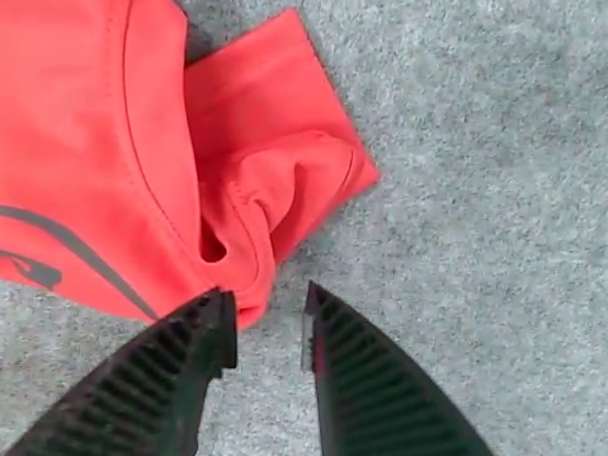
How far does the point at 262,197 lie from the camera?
0.651ft

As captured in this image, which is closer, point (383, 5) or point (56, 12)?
point (56, 12)

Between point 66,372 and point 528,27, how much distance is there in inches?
9.39

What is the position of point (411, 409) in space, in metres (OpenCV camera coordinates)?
(0.017, 0.030, 0.095)

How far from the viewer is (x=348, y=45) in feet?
0.708

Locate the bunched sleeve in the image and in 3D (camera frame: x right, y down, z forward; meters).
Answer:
[279,184], at (-0.008, -0.015, 0.201)

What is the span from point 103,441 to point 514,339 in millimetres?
230

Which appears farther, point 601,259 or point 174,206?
point 601,259

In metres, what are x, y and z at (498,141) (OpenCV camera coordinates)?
(0.078, -0.035, 0.237)

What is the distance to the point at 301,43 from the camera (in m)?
0.210

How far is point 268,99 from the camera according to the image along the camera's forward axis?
217mm

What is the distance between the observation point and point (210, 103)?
0.709 feet

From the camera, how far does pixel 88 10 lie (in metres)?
0.174

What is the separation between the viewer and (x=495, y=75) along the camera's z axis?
0.741 feet

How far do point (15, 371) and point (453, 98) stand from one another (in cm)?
22.0

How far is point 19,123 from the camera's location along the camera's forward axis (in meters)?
0.189

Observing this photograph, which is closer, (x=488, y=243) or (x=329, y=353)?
(x=329, y=353)

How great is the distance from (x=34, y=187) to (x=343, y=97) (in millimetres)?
118
